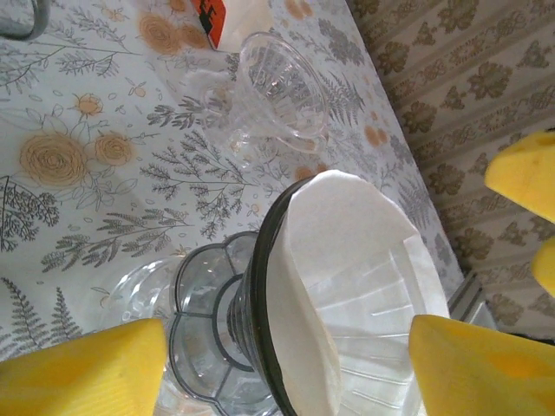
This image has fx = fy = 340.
(1) Where is the orange-and-white packet @ x=230, y=16 relative to my fingertips, in my own frame? Tell me briefly.
Solution: The fingertips need to go 2.1 in to the left, 3.9 in up and 12.7 in forward.
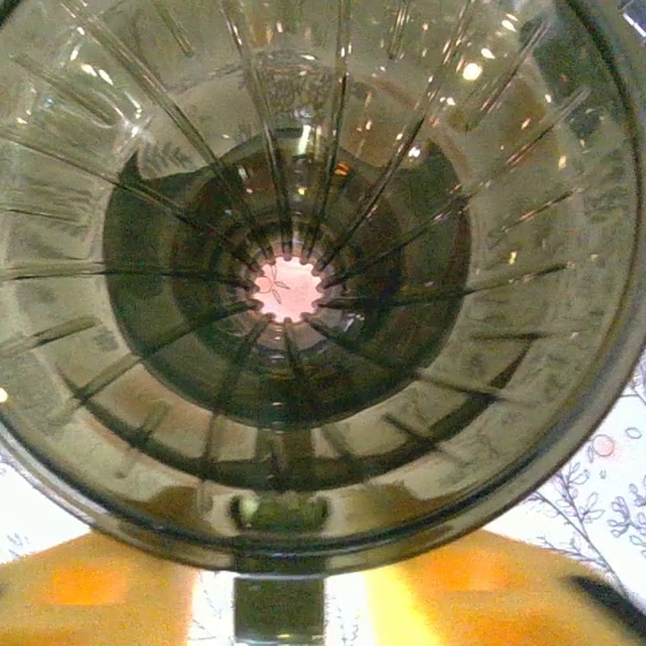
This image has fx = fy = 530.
(2) Where is the dark green dripper @ x=288, y=269 relative to my fingertips, in my own frame? Tell me briefly.
Solution: The fingertips need to go 0.2 in to the right, 0.2 in up and 4.8 in forward.
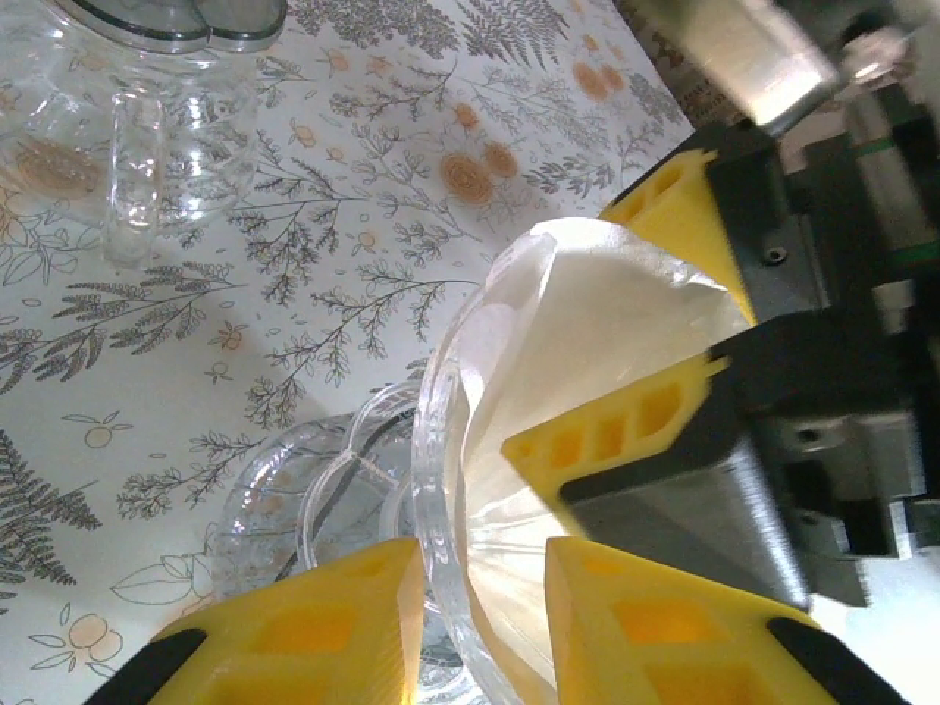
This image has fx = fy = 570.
(3) Where is the white coffee filter @ x=586, y=337 relative to my fingertips, in my own frame? Tell me briefly.
Solution: The fingertips need to go 1.0 in to the right, 0.6 in up and 2.2 in forward.
